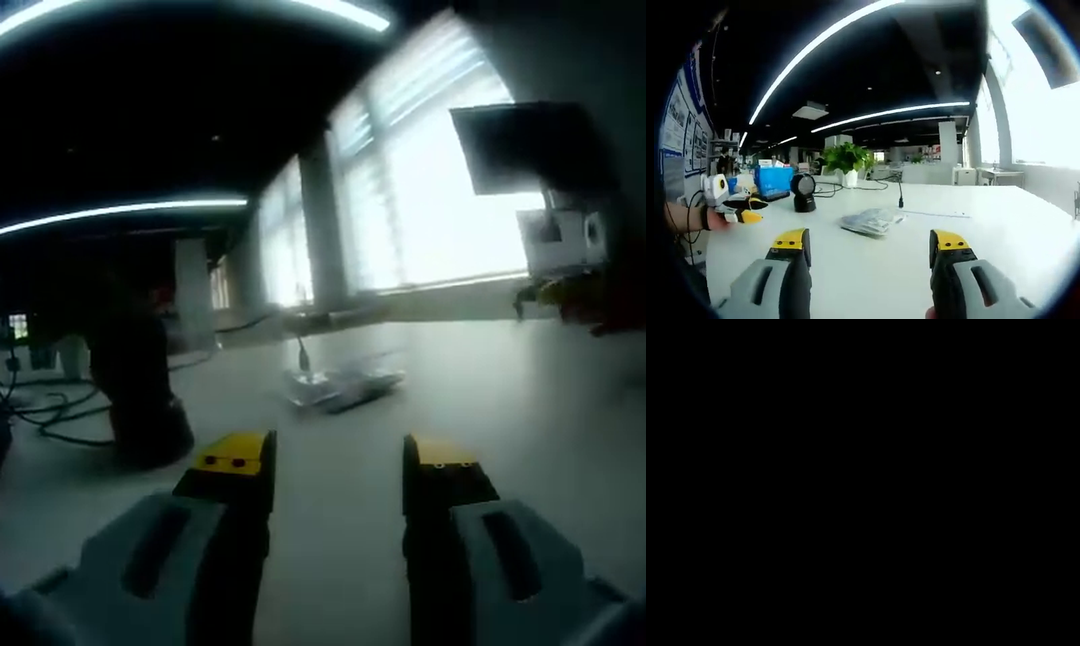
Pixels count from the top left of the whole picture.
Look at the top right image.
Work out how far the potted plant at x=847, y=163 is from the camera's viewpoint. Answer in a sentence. I'd say 91.1 cm.
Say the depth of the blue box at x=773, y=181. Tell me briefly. Somewhere near 60.4 cm.
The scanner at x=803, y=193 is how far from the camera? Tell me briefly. Estimated at 42.9 cm.
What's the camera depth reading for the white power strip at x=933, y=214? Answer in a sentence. The white power strip at x=933, y=214 sits about 41.6 cm away.
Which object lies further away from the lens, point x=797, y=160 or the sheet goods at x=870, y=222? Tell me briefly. Probably point x=797, y=160.
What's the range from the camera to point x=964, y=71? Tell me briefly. About 203.4 cm from the camera.
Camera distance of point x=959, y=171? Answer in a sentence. That's 255.7 cm.
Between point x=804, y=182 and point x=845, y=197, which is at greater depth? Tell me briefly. Point x=845, y=197, by depth.
